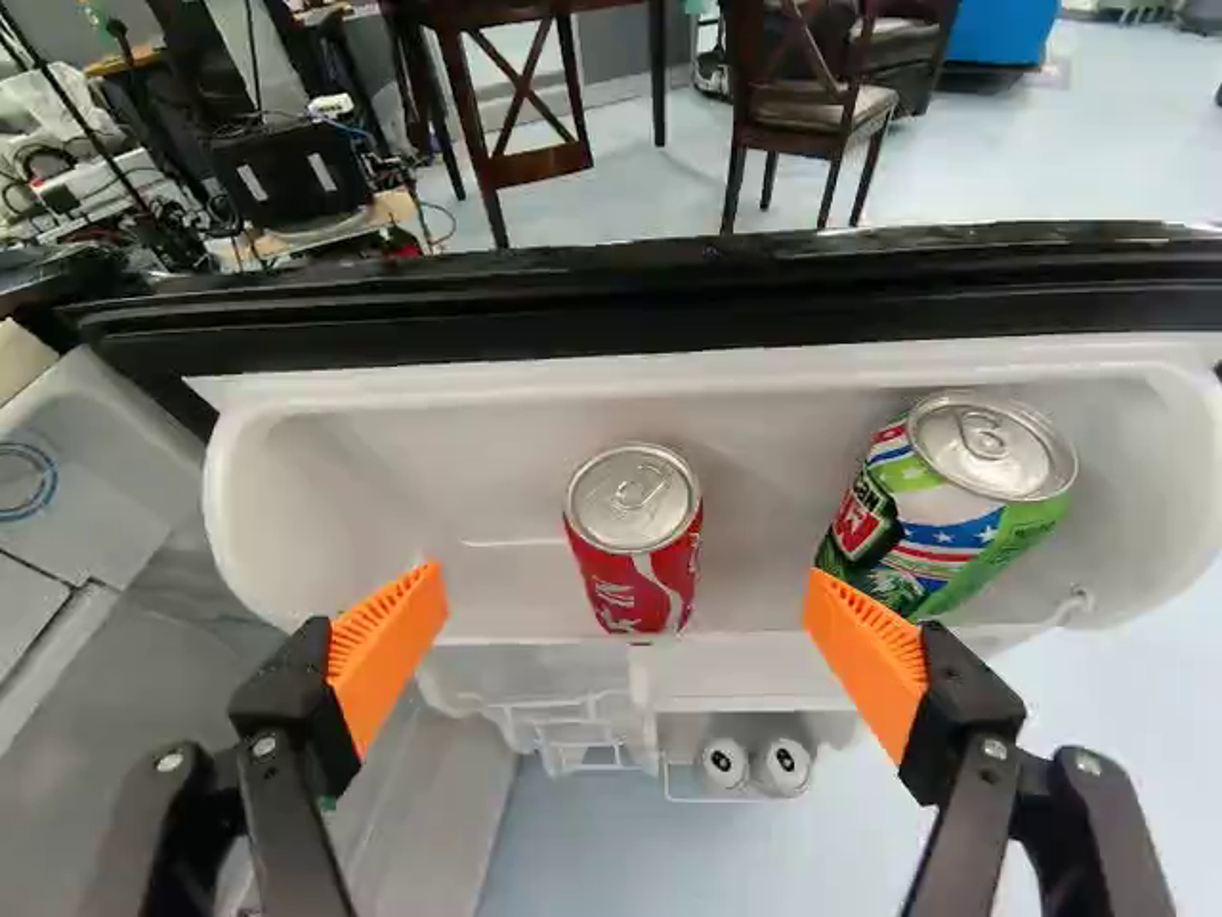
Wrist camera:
the red can at pixel (634, 507) grip opening = 2.0 inches
point-to-point distance the red can at pixel (634, 507)–the green can at pixel (961, 482) = 4.4 inches
